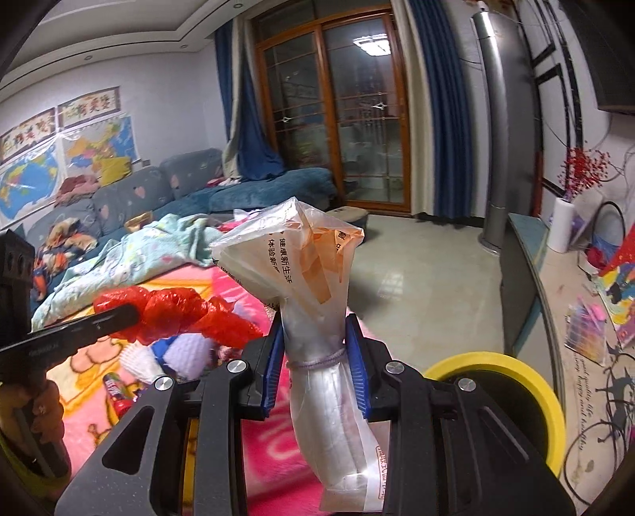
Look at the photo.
What distance is the point at [397, 319] from the camera at? Roughly is fine. Tell me briefly.
Answer:
Approximately 1095 millimeters.
What distance is the point at [285, 236] from the camera at? Roughly is fine. Tell me briefly.
Answer:
Approximately 103 millimeters.
What distance is the point at [174, 265] from the camera at? Roughly is fine. Tell me briefly.
Answer:
Approximately 568 millimeters.
What distance is the point at [497, 199] from the camera at? Roughly is fine. Tell me briefly.
Answer:
Approximately 1317 millimeters.
What distance is the point at [432, 155] from the camera at? Roughly is fine. Tell me briefly.
Answer:
Approximately 1635 millimeters.
